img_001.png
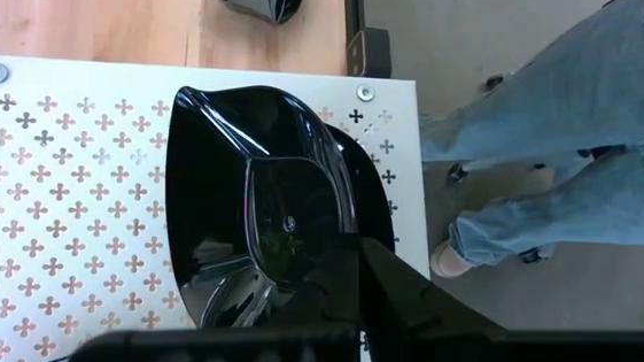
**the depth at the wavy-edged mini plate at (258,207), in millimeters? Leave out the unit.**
135

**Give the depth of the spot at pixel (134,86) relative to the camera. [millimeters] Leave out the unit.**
178

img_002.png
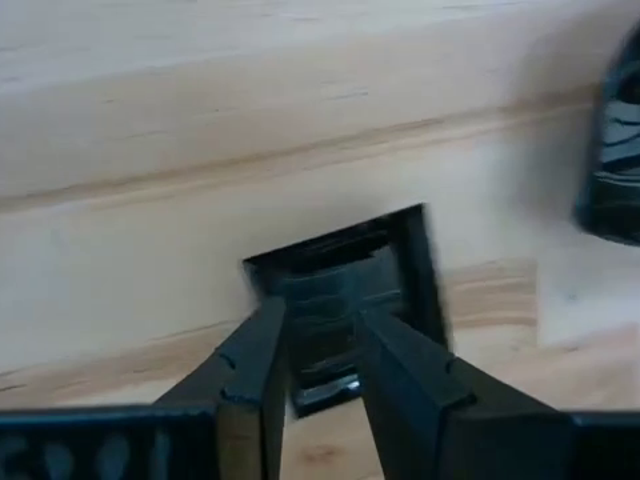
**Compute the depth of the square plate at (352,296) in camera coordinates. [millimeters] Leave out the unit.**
155

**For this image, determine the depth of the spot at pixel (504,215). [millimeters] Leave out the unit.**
167

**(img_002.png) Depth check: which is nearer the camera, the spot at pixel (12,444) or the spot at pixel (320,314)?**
spot at pixel (12,444)

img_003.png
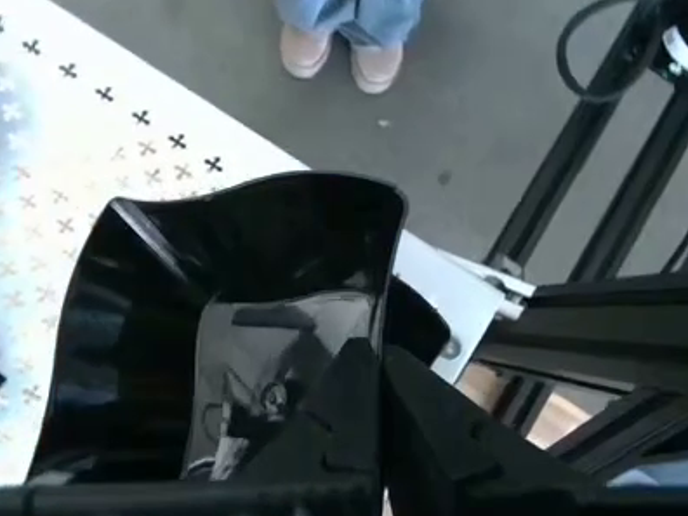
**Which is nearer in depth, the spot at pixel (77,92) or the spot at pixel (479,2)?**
spot at pixel (77,92)

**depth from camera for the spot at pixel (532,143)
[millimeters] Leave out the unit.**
1289

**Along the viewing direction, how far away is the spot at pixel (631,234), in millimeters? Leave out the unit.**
371

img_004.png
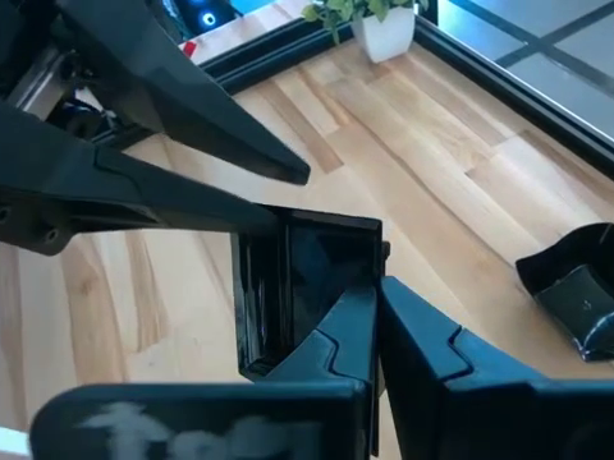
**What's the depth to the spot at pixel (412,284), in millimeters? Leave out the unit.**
344

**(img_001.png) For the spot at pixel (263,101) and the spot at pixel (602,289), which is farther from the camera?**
spot at pixel (602,289)

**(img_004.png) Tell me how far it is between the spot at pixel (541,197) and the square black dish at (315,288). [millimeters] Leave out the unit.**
317

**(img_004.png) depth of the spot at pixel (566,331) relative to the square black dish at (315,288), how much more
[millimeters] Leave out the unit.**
161

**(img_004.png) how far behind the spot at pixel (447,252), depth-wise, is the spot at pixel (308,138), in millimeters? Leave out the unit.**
125

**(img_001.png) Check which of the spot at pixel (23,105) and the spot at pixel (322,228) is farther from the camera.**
spot at pixel (23,105)

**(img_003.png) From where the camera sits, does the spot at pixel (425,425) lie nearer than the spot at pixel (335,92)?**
yes

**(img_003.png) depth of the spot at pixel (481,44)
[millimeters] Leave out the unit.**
1301

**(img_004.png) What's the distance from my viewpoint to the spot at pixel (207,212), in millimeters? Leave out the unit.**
117

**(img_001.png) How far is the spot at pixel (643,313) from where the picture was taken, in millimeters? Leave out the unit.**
1314

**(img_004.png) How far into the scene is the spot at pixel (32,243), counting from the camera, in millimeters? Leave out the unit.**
127

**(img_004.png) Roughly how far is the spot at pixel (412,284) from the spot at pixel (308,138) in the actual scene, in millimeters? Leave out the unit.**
218

